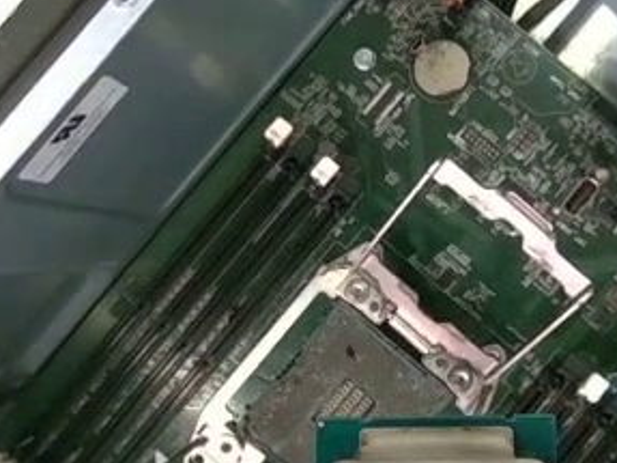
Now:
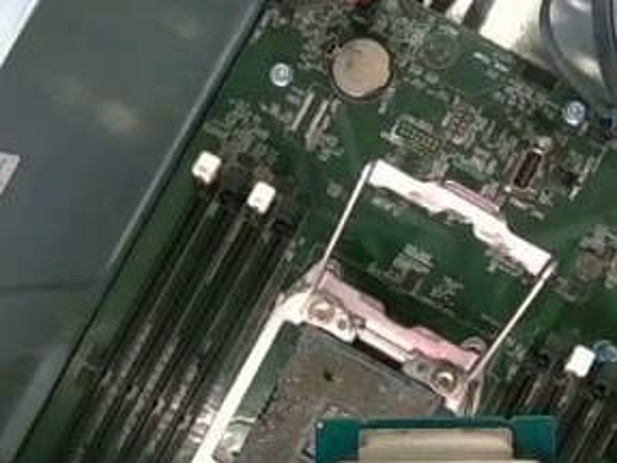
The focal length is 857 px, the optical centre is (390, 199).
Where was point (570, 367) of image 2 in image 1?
[583, 391]
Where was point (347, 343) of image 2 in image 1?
[375, 325]
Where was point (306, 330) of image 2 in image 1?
[339, 305]
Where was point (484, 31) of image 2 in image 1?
[563, 57]
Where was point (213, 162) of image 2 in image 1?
[286, 129]
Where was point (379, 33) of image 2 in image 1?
[464, 39]
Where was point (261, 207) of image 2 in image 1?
[322, 180]
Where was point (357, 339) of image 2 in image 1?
[386, 323]
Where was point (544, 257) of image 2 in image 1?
[585, 282]
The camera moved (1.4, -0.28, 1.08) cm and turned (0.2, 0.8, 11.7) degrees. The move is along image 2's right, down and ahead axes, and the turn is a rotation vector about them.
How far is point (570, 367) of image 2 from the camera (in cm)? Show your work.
In image 1: (583, 391)
Lens distortion: small
With the camera's turn undone = (583, 391) rotated by (-0.2, -0.8, -11.7) degrees = (606, 352)
Parallax in x = 606 - 570 = 36 px
Pixels from centre = 606 - 390 = 216 px
Depth = (focal length × move right - pixels from centre × move ahead) / parallax = (857 × 1.4 - 216 × 1.08) / 36 = (1199.8 - 233.28) / 36 = 966.52 / 36 = 26.8 cm
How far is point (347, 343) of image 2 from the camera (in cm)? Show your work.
In image 1: (375, 325)
Lens distortion: small
With the camera's turn undone = (375, 325) rotated by (-0.2, -0.8, -11.7) degrees = (389, 330)
Parallax in x = 389 - 347 = 42 px
Pixels from centre = 389 - 390 = -1 px
Depth = (focal length × move right - pixels from centre × move ahead) / parallax = (857 × 1.4 - (-1) × 1.08) / 42 = (1199.8 - (-1.08)) / 42 = 1200.88 / 42 = 28.6 cm
